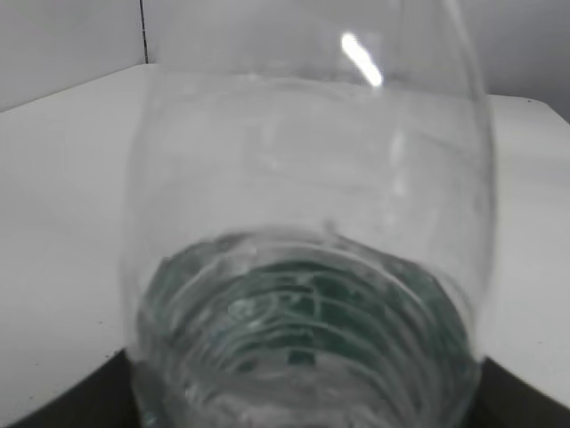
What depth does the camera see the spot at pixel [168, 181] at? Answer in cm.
about 33.7 cm
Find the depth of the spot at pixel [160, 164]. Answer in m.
about 0.359 m
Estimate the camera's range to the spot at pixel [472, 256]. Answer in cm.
about 26.7 cm
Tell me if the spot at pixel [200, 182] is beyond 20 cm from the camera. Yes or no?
yes
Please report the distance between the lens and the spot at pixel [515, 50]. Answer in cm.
about 52.6 cm
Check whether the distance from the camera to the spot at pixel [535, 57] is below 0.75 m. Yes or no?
yes
